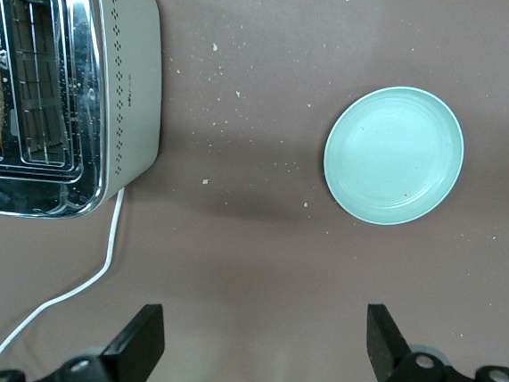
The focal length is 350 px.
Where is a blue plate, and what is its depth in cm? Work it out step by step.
Location: (395, 145)
Endpoints: (324, 155), (463, 155)
Size in pixels = 463 − 324 = 139 px
True size ≈ 19.8 cm
Distance from the camera = focal length × true size / size in pixels = 350 × 19.8 / 139 = 49.9 cm
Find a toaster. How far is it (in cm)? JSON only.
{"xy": [80, 27], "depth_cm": 27.1}
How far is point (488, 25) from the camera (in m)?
0.457
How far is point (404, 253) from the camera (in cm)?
55.5
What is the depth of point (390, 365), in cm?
11.5
